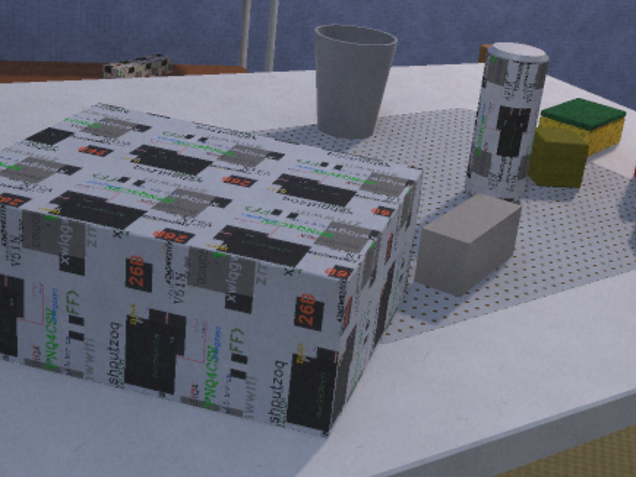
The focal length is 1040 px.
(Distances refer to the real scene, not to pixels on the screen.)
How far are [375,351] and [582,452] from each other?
48.46 inches

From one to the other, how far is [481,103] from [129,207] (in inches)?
15.85

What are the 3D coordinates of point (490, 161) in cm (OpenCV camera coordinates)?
(14.8, -6.6, 88.3)

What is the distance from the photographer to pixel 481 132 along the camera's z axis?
0.882 m

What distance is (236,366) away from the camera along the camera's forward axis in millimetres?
551

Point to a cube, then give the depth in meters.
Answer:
(557,158), 0.947 meters

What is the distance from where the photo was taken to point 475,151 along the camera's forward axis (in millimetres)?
892

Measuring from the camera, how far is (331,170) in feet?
2.162

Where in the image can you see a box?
[176, 262]

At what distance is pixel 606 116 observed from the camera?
1076mm

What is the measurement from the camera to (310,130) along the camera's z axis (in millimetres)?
1036

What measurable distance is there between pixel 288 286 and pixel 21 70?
6.517 ft

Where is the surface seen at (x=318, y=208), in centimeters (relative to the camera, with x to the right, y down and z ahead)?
(0.0, -1.7, 59.8)

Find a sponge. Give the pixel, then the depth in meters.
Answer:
[587, 122], 1.046 meters

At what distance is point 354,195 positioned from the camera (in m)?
0.623

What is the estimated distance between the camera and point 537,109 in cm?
87.2

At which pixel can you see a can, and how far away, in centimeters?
(506, 120), 86.5 centimeters
